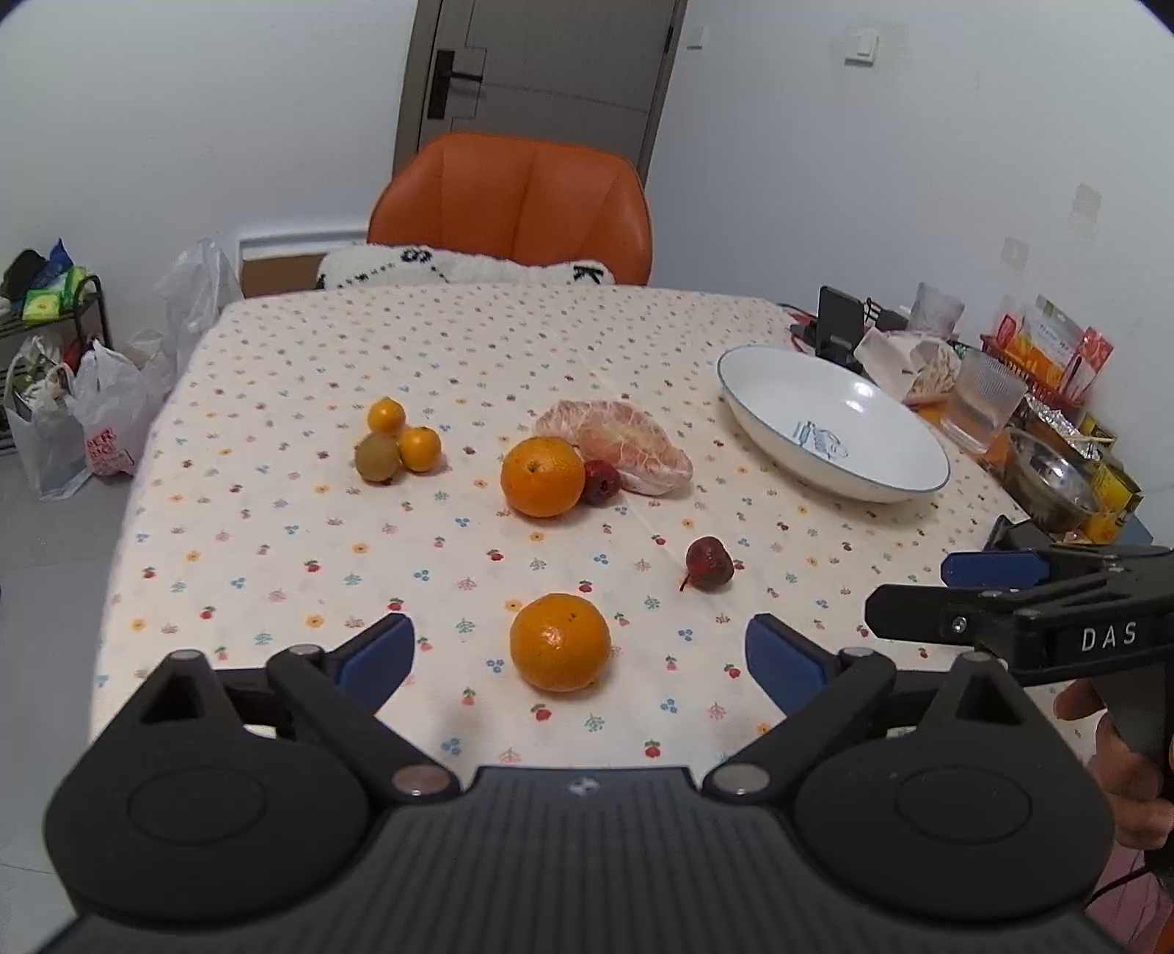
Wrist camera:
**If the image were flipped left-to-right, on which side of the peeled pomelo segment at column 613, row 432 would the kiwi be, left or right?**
right

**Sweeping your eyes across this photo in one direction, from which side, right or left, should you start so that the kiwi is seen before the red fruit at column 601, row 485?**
left

